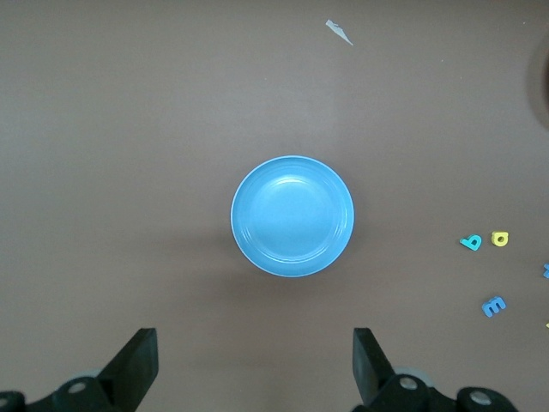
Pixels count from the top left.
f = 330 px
<question>Lateral offset, tool tip to the blue plate @ [292, 210]? Reply in plain English.</question>
<answer>Lining my fingers up with the blue plate @ [292, 210] takes a sideways move of 3.6 cm right.</answer>
<question>Checking: how far is the blue plate @ [292, 210] from my camera right now? Reply in plain English.</question>
<answer>The blue plate @ [292, 210] sits 55.0 cm from the camera.</answer>
